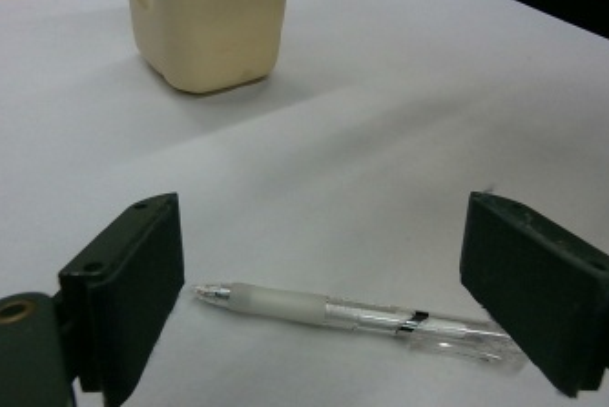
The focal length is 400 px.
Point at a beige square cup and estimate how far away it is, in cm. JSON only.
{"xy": [206, 11], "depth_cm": 21.9}
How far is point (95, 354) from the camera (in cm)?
6.7
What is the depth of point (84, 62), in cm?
27.6
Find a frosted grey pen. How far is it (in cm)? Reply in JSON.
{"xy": [469, 338], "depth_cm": 16.1}
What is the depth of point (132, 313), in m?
0.07
